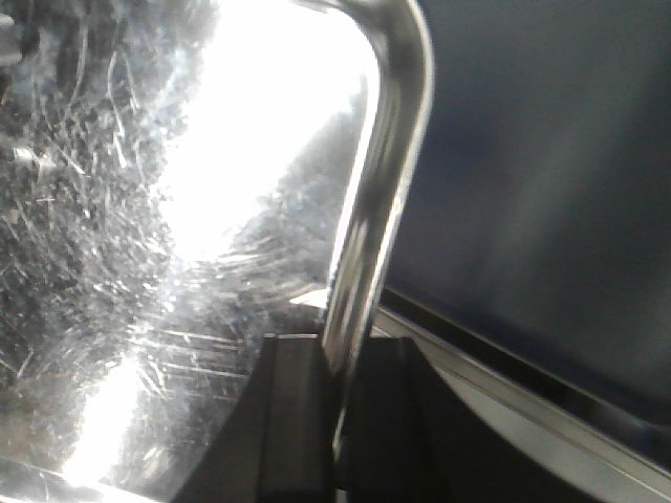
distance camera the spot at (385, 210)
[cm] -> Somewhere near 12.3 centimetres.
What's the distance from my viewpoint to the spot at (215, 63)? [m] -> Roughly 0.124 metres.
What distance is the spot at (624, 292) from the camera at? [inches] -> 9.0 inches or so.
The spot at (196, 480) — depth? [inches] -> It's about 2.7 inches away.
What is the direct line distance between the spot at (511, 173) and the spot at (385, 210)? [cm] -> roughly 14.6 centimetres
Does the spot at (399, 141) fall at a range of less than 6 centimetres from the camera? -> No
